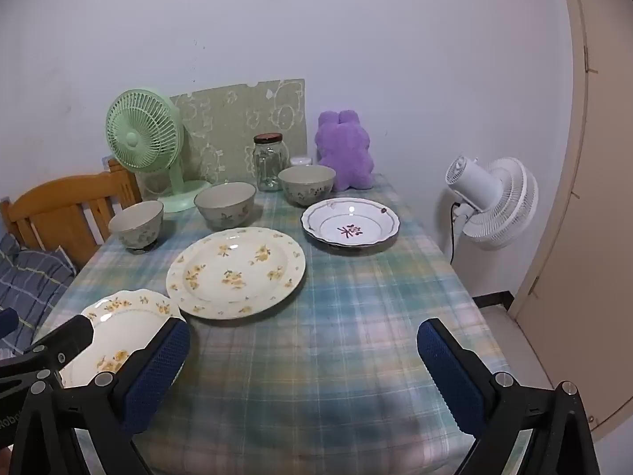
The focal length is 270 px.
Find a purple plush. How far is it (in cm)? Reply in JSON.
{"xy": [341, 138], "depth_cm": 62.7}
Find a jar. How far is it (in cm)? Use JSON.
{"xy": [270, 150], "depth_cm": 61.8}
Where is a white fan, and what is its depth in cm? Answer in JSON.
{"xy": [500, 194], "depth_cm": 58.9}
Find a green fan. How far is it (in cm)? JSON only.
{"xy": [144, 126], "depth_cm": 46.5}
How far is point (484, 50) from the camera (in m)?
0.540
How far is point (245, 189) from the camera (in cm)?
54.7
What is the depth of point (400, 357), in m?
0.274
